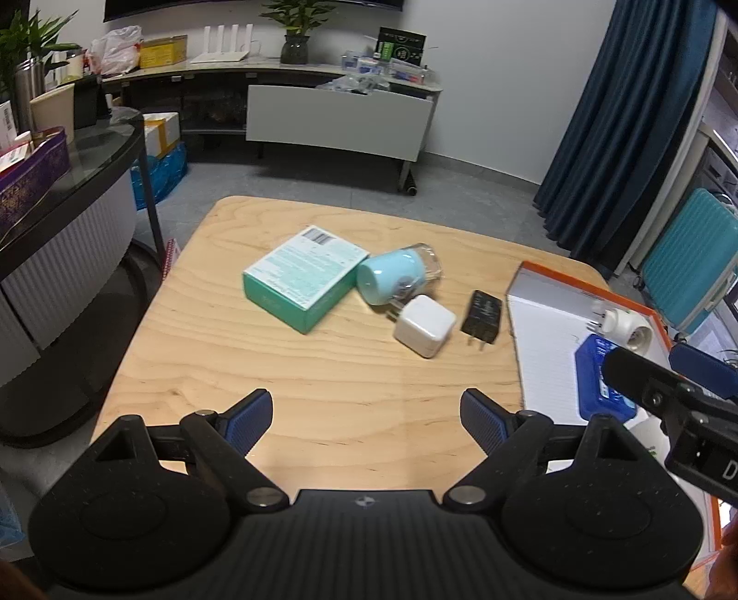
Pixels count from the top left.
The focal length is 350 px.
Q1. The point at [334, 417] is it farther from camera than the socket adapter at [623, 323]?
A. Yes B. No
A1. B

Q2. Please give distance of the point at [460, 90] from the counter at [323, 369].
A. 274.7 cm B. 50.2 cm C. 88.5 cm D. 155.9 cm
A2. D

Q3. quick check: the counter at [323, 369] or the point at [307, 552] closer to cam?
A. the counter at [323, 369] B. the point at [307, 552]
A3. B

Q4. Find the depth of the point at [356, 456].
A. 35.4 cm B. 22.3 cm
A4. B

Q5. For my depth test, please say which of the point at [217, 322] and the point at [244, 155] is the farther object.
A. the point at [217, 322] B. the point at [244, 155]
A5. B

Q6. camera to the point at [151, 473] distance pls
A. 10.8 cm B. 6.0 cm
A6. B

Q7. Calculate the distance from the point at [334, 417] to the socket adapter at [623, 323].
A. 15.5 cm B. 33.8 cm
A7. B

Q8. What's the 3D distance the point at [356, 456] to the point at [151, 473]?
A. 10.4 cm B. 30.7 cm C. 17.9 cm
A8. C

